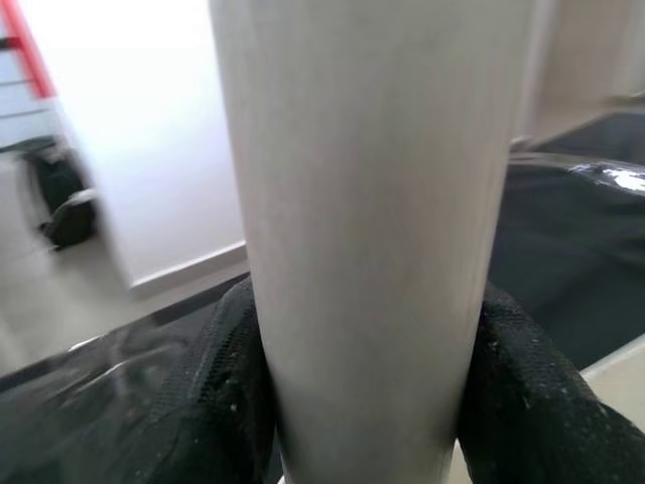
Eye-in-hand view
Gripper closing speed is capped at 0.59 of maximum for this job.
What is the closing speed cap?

0.59 of maximum

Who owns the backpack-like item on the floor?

The photo can't show who owns it.

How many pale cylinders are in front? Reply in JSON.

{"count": 1}

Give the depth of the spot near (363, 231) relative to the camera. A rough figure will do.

2 in.

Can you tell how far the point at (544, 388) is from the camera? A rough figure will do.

2 in.

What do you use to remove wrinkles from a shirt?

An iron

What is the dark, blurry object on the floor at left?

It looks like a backpack

